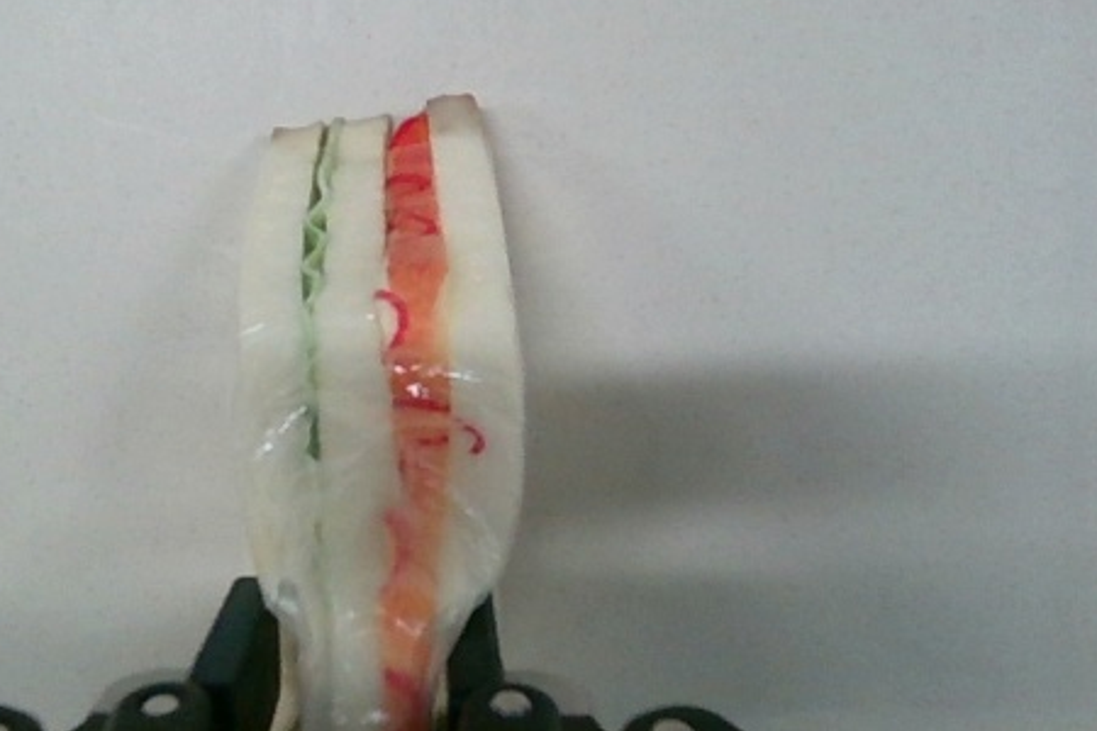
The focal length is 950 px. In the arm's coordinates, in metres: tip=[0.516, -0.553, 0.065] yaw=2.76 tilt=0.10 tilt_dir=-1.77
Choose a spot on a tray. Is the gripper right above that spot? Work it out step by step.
Tray: pixel (837, 74)
Spot straight below the gripper: (365, 627)
Error right in the picture ≈ 0.103 m
Error up in the picture ≈ 0.104 m
Picture right, in the arm's axes = (cos(yaw), sin(yaw)) = (cos(2.76), sin(2.76)) = (-0.928, 0.372)
Picture up, in the arm's axes = (-sin(yaw), cos(yaw)) = (-0.372, -0.928)
Move = error right × picture right + error up × picture up = 0.103 × (-0.928, 0.372) + 0.104 × (-0.372, -0.928) = (-0.134, -0.058) m
New position = tip + move = (0.516, -0.553) + (-0.134, -0.058) = (0.382, -0.611) m
Distance to move = √((-0.134)² + (-0.058)²) = 0.146 m
Lined up (within 0.02 m)? 0.146 ≥ 0.02, so no
